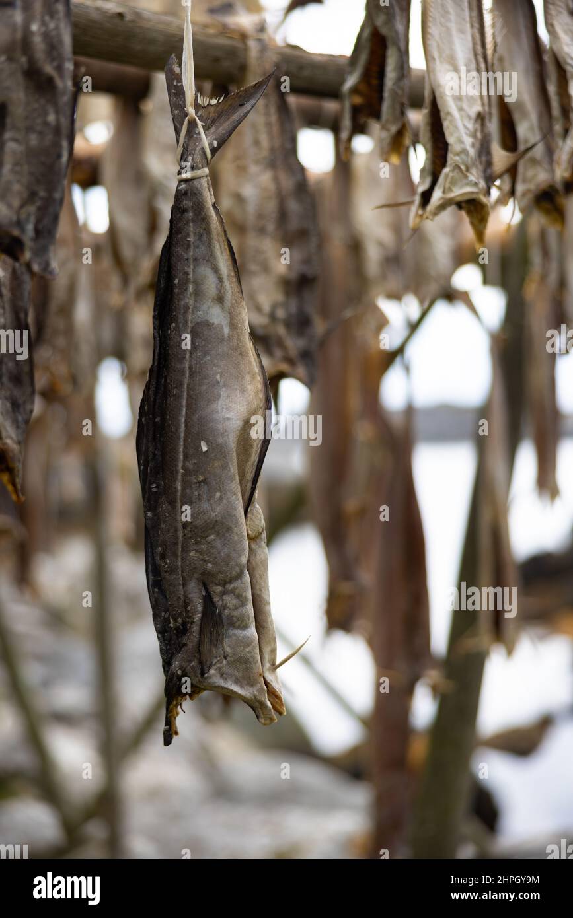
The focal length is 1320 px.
- the dried fish carcass at (205, 442) width, estimated: 11.0 cm
- the dried fish carcass at (205, 442) longest visible dimension: 58.3 cm
- the fish fin at (212, 109) depth estimate: 113.3 cm
